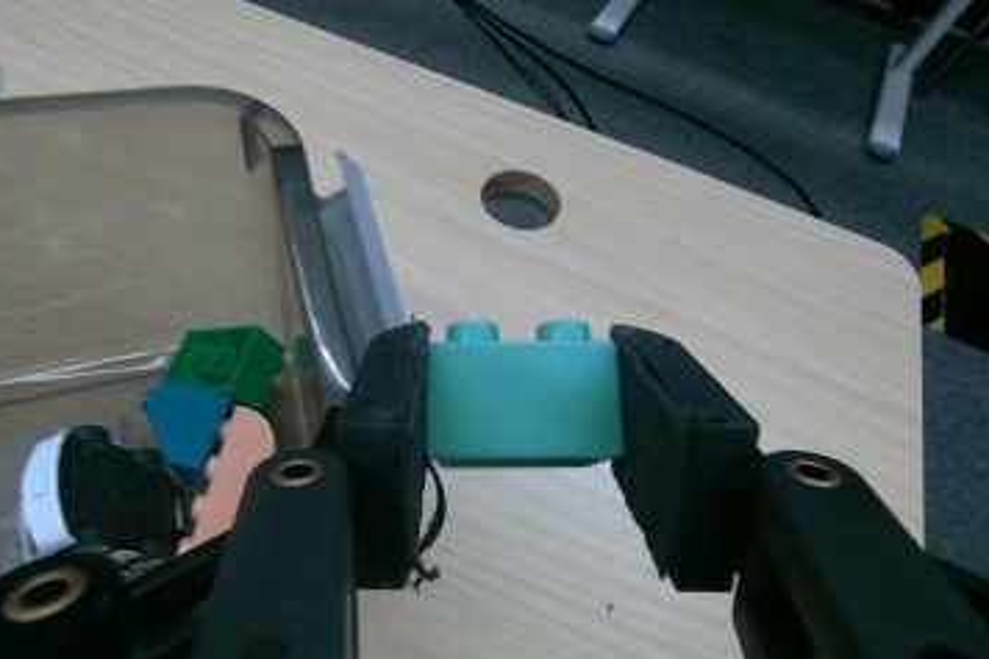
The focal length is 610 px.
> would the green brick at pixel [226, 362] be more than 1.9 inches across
No.
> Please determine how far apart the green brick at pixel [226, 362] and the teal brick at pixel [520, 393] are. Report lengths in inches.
7.7 inches.
